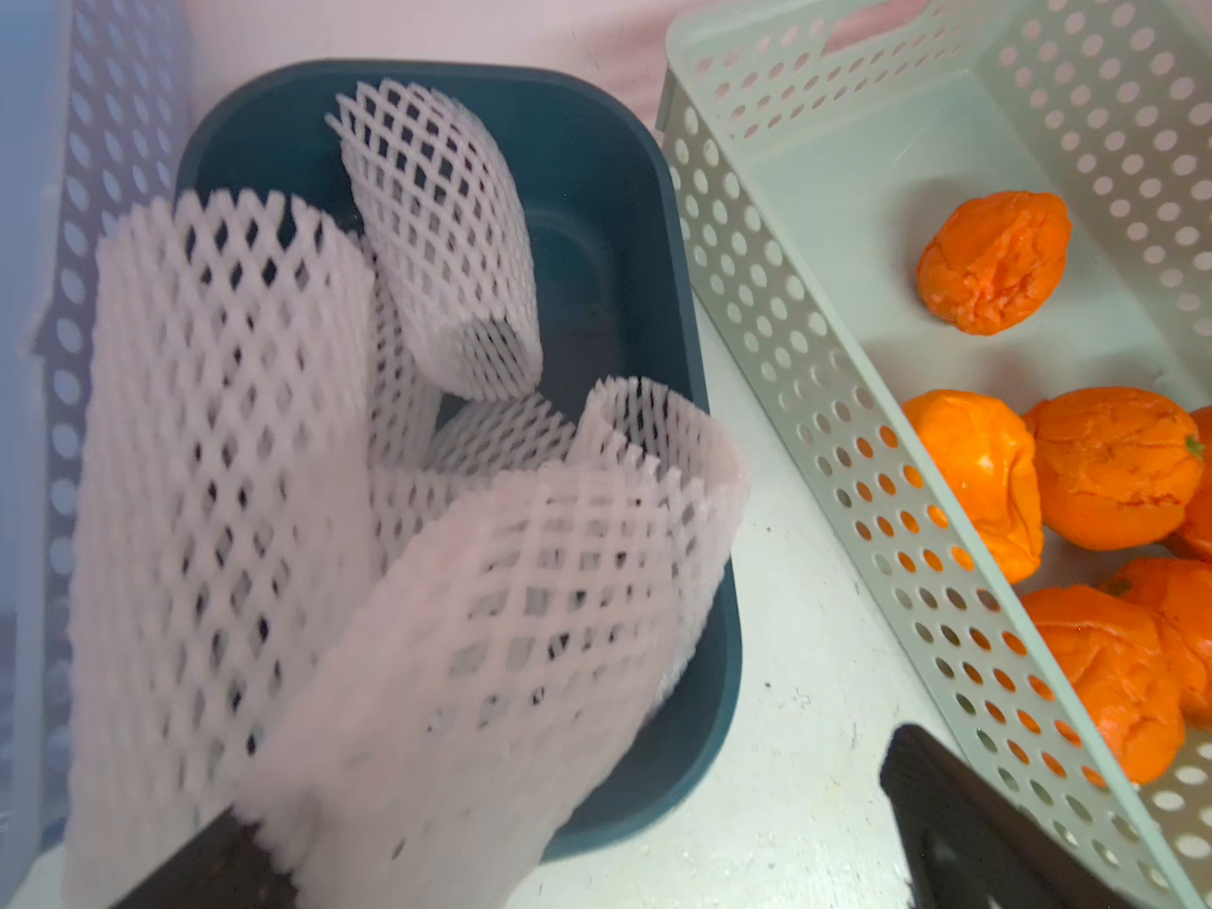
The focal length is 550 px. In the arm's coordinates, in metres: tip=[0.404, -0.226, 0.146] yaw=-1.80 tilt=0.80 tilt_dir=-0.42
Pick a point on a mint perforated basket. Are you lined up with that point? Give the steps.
Mint perforated basket: pixel (879, 92)
Spot straight below the gripper: (556, 691)
Gap right in the image ≈ 0.168 m
Gap up in the image ≈ 0.287 m
Image right, in the arm's axes = (cos(yaw), sin(yaw)) = (cos(-1.80), sin(-1.80)) = (-0.227, -0.974)
Image up, in the arm's axes = (-sin(yaw), cos(yaw)) = (0.974, -0.227)
Move = gap right × image right + gap up × image up = 0.168 × (-0.227, -0.974) + 0.287 × (0.974, -0.227) = (0.241, -0.229) m
Goal = tip + move = (0.404, -0.226) + (0.241, -0.229) = (0.645, -0.455) m
Distance to move = √(0.241² + (-0.229)²) = 0.332 m
Lined up (within 0.02 m)? 0.332 ≥ 0.02, so no
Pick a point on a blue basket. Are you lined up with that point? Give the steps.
Blue basket: pixel (4, 78)
Spot straight below the gripper: (556, 691)
Gap right in the image ≈ -0.245 m
Gap up in the image ≈ 0.236 m
Image right, in the arm's axes = (cos(yaw), sin(yaw)) = (cos(-1.80), sin(-1.80)) = (-0.227, -0.974)
Image up, in the arm's axes = (-sin(yaw), cos(yaw)) = (0.974, -0.227)
Move = gap right × image right + gap up × image up = -0.245 × (-0.227, -0.974) + 0.236 × (0.974, -0.227) = (0.285, 0.185) m
Goal = tip + move = (0.404, -0.226) + (0.285, 0.185) = (0.689, -0.041) m
Distance to move = √(0.285² + 0.185²) = 0.340 m
Lined up (within 0.02 m)? 0.340 ≥ 0.02, so no
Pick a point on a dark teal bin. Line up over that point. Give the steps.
Dark teal bin: pixel (582, 157)
Spot straight below the gripper: (556, 691)
Gap right in the image ≈ 0.002 m
Gap up in the image ≈ 0.199 m
Image right, in the arm's axes = (cos(yaw), sin(yaw)) = (cos(-1.80), sin(-1.80)) = (-0.227, -0.974)
Image up, in the arm's axes = (-sin(yaw), cos(yaw)) = (0.974, -0.227)
Move = gap right × image right + gap up × image up = 0.002 × (-0.227, -0.974) + 0.199 × (0.974, -0.227) = (0.193, -0.047) m
Goal = tip + move = (0.404, -0.226) + (0.193, -0.047) = (0.597, -0.273) m
Distance to move = √(0.193² + (-0.047)²) = 0.199 m
Already lined up (within 0.02 m)? 0.199 ≥ 0.02, so no
